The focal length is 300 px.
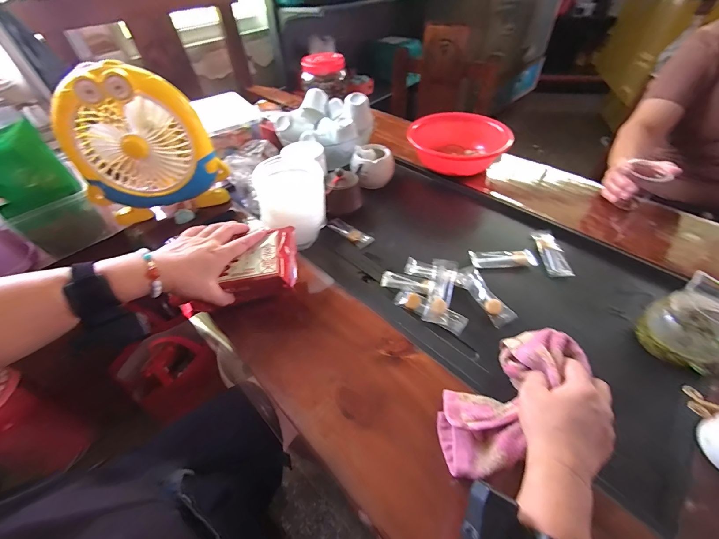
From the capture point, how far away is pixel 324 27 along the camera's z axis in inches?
56.72

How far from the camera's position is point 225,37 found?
4.458 feet

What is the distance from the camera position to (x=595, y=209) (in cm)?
65.8

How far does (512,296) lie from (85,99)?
76.9 cm

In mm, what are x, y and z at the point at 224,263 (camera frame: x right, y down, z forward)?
(-192, -8, 431)

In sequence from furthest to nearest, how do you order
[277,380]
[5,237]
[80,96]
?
[5,237] → [80,96] → [277,380]

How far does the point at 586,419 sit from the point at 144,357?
3.459 ft

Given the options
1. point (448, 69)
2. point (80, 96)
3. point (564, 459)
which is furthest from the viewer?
point (448, 69)

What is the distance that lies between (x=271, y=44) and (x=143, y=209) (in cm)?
132.4

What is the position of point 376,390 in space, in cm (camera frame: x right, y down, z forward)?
(2.2, 15.4, 38.6)

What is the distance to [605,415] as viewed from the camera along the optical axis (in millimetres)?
292

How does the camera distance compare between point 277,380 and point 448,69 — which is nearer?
point 277,380

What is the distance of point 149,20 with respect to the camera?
1.09 meters

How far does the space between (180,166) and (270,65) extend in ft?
4.28

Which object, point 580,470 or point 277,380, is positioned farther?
point 277,380

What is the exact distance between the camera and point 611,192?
600 mm

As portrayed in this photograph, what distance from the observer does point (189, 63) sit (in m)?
1.36

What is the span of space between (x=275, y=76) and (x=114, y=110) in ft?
4.04

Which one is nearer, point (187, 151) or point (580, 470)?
point (580, 470)

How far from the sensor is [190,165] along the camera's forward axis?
2.033 ft

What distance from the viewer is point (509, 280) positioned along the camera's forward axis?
51.0 cm

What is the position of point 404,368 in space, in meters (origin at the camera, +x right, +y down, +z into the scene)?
(0.060, 0.132, 0.406)

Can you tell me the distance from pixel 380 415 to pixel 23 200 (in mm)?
761
